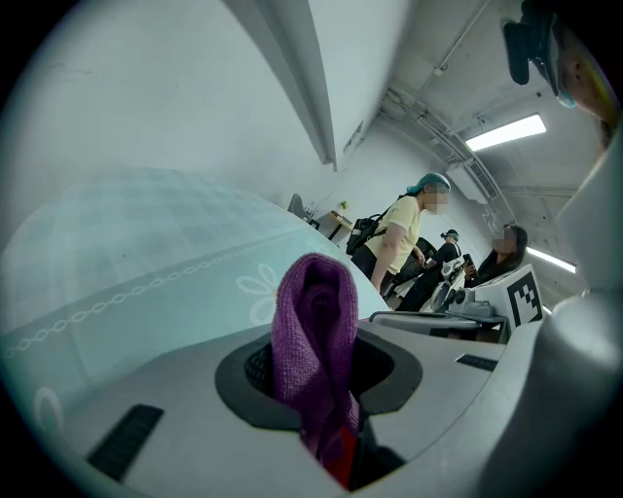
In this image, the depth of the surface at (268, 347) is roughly 6 cm.
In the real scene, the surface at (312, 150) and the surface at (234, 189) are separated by 118 cm, point to point.
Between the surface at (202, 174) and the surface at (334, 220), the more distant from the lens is the surface at (334, 220).
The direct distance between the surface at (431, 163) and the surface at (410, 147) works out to 57 cm.
